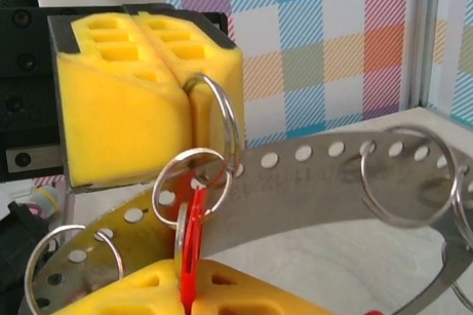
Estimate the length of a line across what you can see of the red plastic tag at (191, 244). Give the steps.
Physical size ~ 2.4 cm
Opposite edges: (185, 310), (198, 188)
Size in the image = sqrt((198 - 185)**2 + (310 - 188)**2) = 123 px
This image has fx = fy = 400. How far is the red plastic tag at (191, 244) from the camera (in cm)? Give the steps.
Distance = focal length * physical size / size in the image = 400 * 2.4 / 123 = 7.8 cm
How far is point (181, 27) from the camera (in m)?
0.12
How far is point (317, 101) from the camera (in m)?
0.83
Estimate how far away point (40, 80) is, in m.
0.15
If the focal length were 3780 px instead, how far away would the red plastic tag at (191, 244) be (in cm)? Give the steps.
Distance = focal length * physical size / size in the image = 3780 * 2.4 / 123 = 73.8 cm
